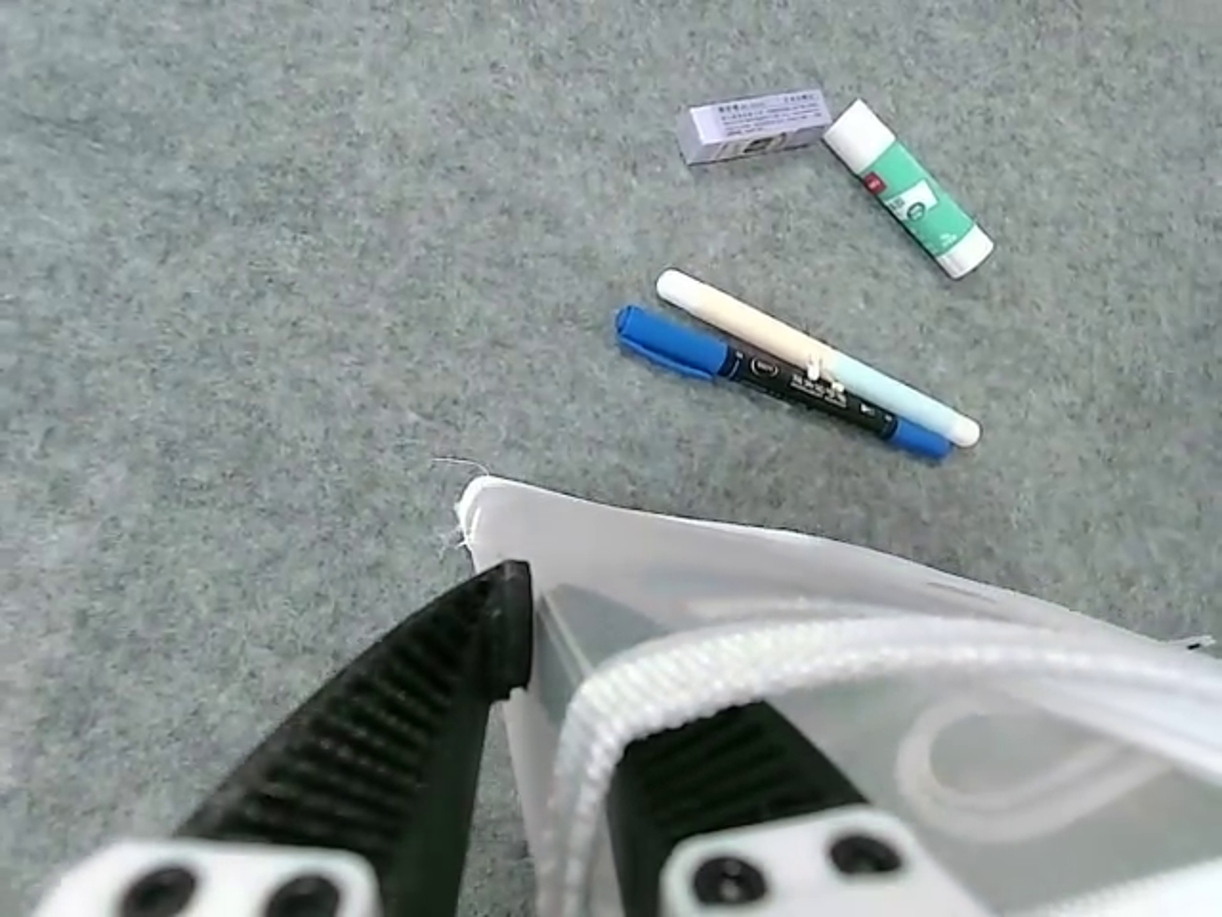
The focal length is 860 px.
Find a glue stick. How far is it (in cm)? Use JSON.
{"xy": [860, 138], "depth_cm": 31.1}
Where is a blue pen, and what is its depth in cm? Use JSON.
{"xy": [680, 348], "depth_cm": 28.6}
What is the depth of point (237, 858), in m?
0.075
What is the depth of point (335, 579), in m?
0.254
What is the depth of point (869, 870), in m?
0.077
